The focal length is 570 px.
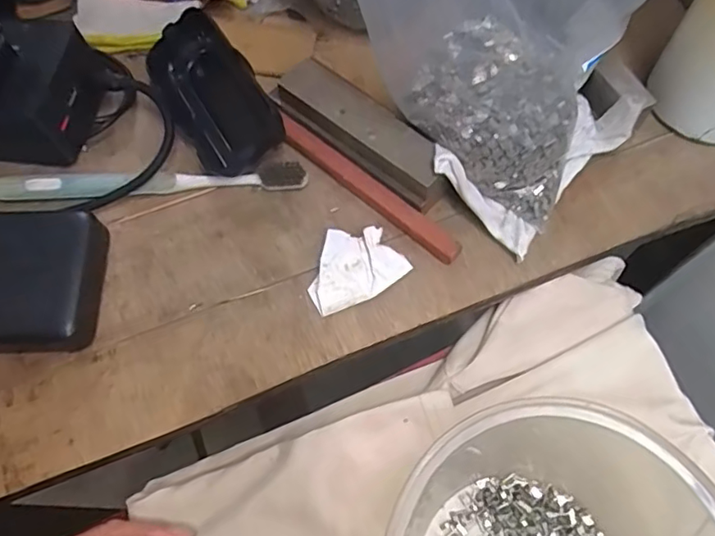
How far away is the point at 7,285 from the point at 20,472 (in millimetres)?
91

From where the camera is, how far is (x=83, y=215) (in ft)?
0.993

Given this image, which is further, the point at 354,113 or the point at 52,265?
the point at 354,113

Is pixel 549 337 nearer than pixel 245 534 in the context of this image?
No

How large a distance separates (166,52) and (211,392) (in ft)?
0.695

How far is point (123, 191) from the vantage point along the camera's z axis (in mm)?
328

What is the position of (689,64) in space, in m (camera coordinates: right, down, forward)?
(0.184, -0.113, 0.315)

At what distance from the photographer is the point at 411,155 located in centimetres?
30.3

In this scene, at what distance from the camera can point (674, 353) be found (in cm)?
57.5

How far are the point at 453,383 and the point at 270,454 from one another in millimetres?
104

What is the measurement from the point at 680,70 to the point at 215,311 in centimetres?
29.0

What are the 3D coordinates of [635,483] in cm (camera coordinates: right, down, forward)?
(14.4, 11.2, 29.5)

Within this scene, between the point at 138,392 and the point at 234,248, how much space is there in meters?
0.090

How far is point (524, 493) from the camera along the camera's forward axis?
0.292 meters

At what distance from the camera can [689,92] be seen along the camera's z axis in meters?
0.322

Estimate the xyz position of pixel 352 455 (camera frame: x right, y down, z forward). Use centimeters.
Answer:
(-0.3, 9.5, 29.0)

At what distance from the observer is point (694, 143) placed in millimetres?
333

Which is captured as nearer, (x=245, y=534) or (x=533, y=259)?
(x=245, y=534)

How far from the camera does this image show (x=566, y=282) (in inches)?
13.21

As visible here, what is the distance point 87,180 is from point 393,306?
19.0 cm

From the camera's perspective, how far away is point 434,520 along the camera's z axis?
0.289 metres
